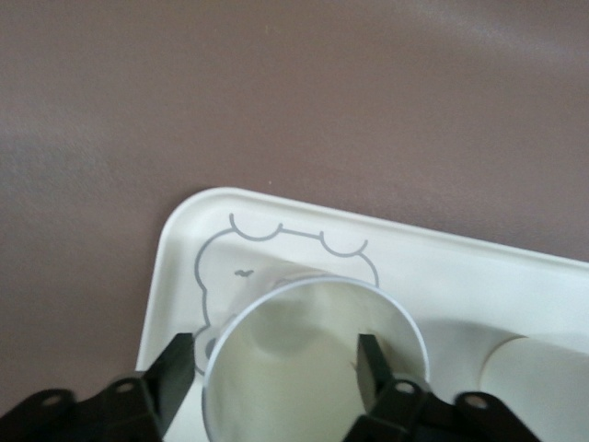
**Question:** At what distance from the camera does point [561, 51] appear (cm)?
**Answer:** 22.1 cm

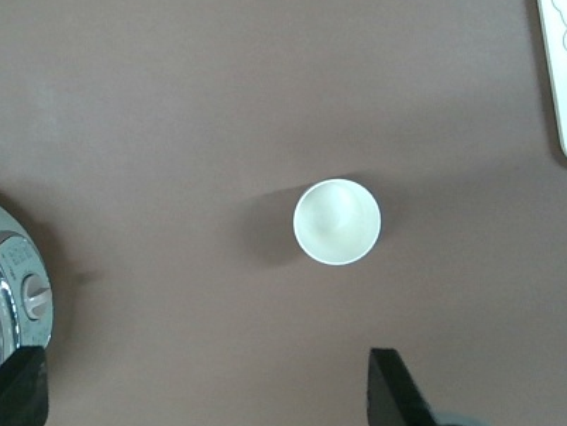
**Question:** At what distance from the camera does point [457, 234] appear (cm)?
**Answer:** 58.9 cm

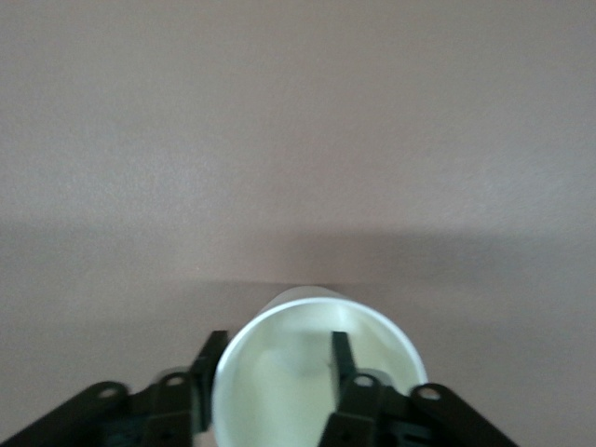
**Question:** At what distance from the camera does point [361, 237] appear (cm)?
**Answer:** 20.8 cm

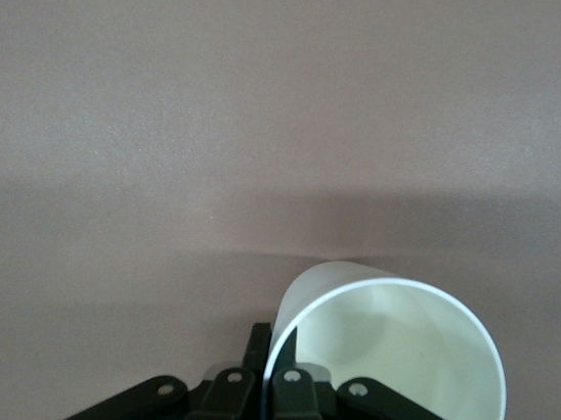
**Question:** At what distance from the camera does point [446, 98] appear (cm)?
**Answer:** 20.1 cm

